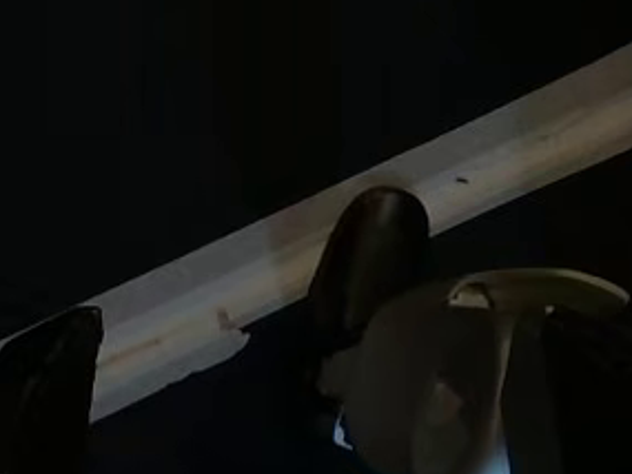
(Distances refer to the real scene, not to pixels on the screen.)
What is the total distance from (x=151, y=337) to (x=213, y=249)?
0.075 m

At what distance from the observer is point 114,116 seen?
1.974 ft

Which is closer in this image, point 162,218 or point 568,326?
point 568,326

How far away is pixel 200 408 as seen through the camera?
1.992 feet

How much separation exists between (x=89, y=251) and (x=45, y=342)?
1.736 feet

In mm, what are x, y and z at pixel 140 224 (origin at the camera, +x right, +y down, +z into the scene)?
(-120, -8, 610)

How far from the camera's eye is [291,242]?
61.8cm

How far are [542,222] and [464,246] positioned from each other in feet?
0.185

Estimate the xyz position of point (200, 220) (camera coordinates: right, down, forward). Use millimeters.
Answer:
(-80, -12, 615)

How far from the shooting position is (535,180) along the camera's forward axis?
2.050ft

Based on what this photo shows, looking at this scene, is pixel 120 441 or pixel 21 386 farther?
pixel 120 441

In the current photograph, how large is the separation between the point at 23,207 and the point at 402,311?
1.152 feet

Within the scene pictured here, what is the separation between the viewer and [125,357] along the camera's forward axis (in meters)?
0.612

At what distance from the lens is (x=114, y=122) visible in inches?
23.71

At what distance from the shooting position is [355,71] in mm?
618

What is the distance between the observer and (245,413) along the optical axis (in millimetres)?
612

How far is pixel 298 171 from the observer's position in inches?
24.35

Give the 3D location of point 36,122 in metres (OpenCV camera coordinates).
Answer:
(-0.188, -0.077, 0.595)

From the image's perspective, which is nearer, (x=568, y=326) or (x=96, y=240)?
(x=568, y=326)

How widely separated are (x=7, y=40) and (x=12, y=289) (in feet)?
0.548

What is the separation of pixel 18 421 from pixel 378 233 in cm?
47.8
